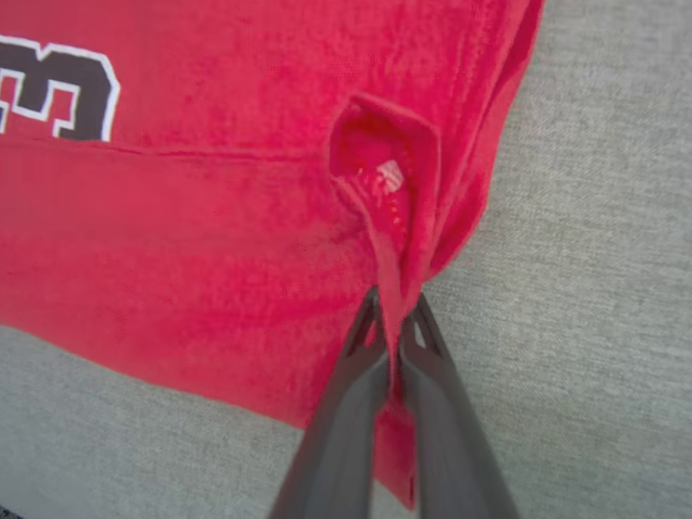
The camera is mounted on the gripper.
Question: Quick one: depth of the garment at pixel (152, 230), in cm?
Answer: roughly 13.9 centimeters

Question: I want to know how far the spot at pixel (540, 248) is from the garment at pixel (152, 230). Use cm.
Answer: roughly 12.7 centimeters

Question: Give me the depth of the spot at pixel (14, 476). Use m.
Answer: roughly 0.182 meters

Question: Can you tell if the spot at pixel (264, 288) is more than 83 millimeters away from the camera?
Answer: yes

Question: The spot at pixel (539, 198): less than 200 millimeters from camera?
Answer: yes

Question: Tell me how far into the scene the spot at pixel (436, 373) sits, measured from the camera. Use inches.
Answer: roughly 2.9 inches

